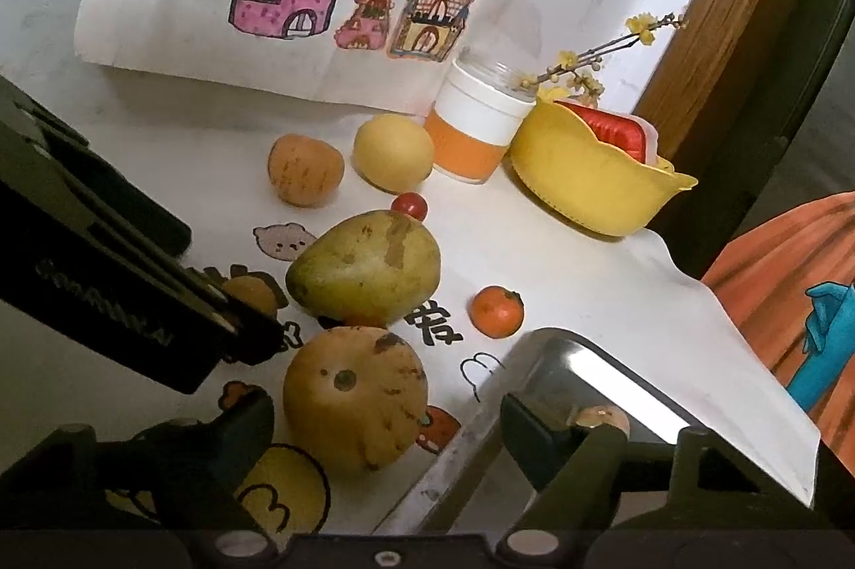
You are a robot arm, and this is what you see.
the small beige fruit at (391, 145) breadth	6 cm
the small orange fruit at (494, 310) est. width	3 cm
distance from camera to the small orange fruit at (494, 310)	27 cm
